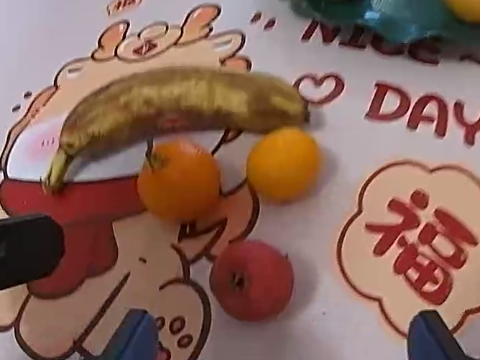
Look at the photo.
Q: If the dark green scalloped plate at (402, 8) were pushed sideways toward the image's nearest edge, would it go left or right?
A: Right
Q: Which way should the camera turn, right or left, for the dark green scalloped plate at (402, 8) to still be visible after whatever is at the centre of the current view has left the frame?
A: Right
